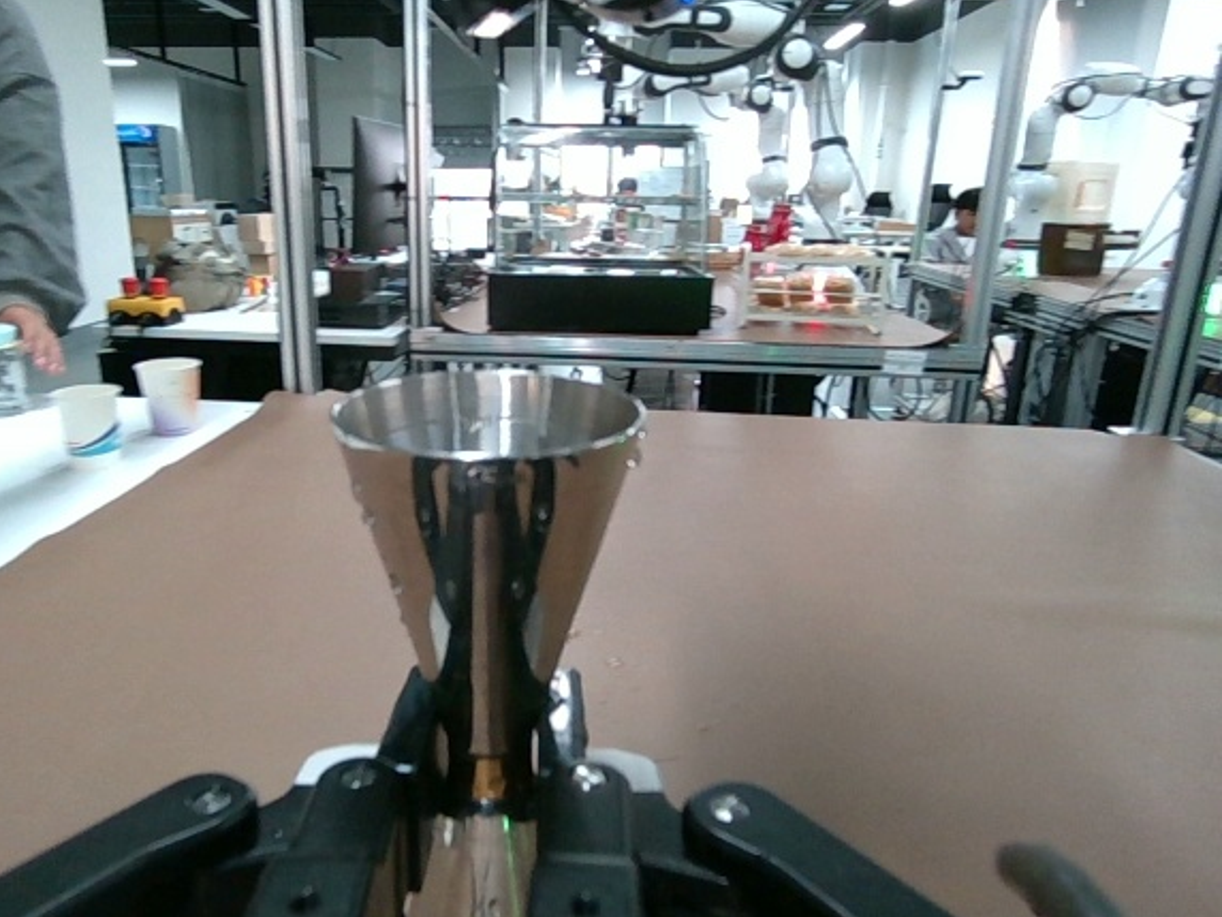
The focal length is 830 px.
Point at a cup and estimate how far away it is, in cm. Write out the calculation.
Pixel: (169, 381)
Edges: (167, 358), (167, 434)
Apparent size = 434 − 358 = 76 px
Physical size ≈ 9.7 cm
Depth = focal length × physical size ÷ apparent size = 830 × 9.7 ÷ 76 = 105.9 cm
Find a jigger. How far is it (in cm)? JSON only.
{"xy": [483, 471], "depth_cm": 10.0}
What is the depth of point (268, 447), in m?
0.963
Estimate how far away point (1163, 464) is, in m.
0.953
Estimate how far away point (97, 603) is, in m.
0.602
